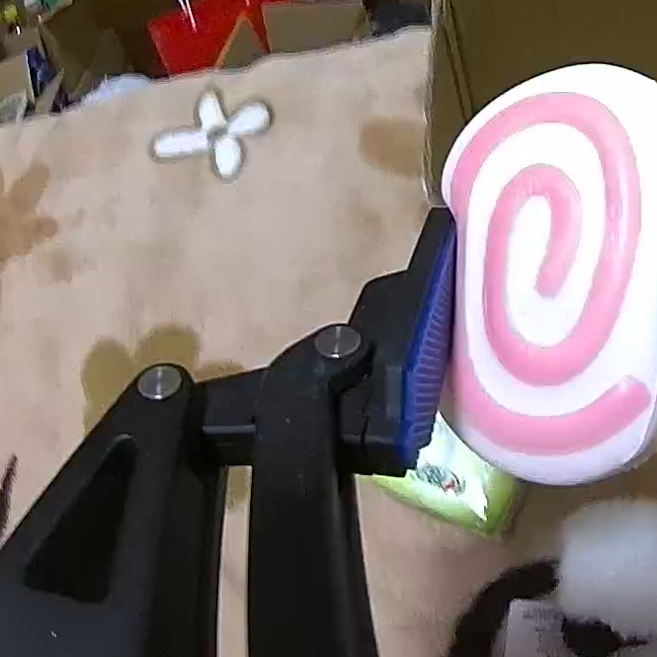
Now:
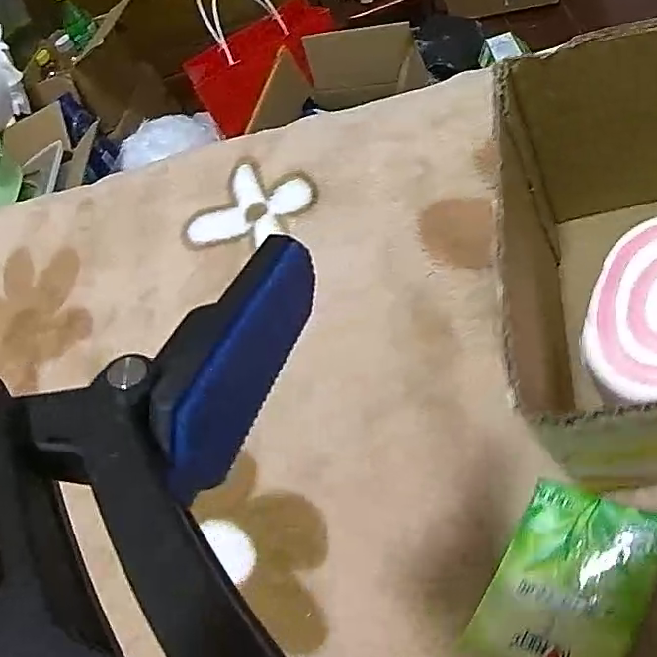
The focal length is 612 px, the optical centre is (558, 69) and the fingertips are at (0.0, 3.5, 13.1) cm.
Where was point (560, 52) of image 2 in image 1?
out of view
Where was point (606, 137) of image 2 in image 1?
[524, 60]
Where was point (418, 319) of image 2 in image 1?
[352, 212]
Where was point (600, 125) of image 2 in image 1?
[519, 49]
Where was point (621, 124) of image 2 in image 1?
[537, 50]
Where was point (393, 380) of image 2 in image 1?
[327, 259]
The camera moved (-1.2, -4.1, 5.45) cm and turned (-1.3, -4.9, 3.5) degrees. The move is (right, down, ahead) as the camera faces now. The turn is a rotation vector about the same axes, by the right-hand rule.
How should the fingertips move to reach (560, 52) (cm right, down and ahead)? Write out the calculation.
Match in image 1: out of view, so can't triangulate
Depth by eye ≈ 23.3 cm
Right of the camera = (x - centre x) * depth / focal length = (560 - 558) * 23.3 / 612 = 0.1 cm
Down from the camera = (y - centre y) * depth / focal length = (52 - 69) * 23.3 / 612 = -0.6 cm
Offset = (right, down, depth) - fingertips = (0.1, -0.6, 23.3) - (0.0, 3.5, 13.1) = (0.1, -4.1, 10.2) cm
Between the fingers? no
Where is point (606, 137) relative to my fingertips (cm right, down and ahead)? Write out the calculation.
Match in image 1: (524, 60)
Lens distortion: small
Corrected for the turn = (524, 60) rotated by (1.3, 4.9, -3.5) degrees = (575, 47)
Shift in y = 47 - 137 = -90 px
Pixels from centre = 47 - 69 = -22 px
Depth = (focal length * move down - pixels from centre * move ahead) / shift = (612 * (-4.1) - (-22) * 5.45) / (-90) = (-2509.2 - (-119.9)) / (-90) = -2389.3 / (-90) = 26.5 cm
Right of the camera = (x - centre x) * depth / focal length = (606 - 558) * 26.5 / 612 = 2.1 cm
Down from the camera = (y - centre y) * depth / focal length = (137 - 69) * 26.5 / 612 = 2.9 cm
Offset = (right, down, depth) - fingertips = (2.1, 2.9, 26.5) - (0.0, 3.5, 13.1) = (2.1, -0.6, 13.4) cm
Between the fingers? no
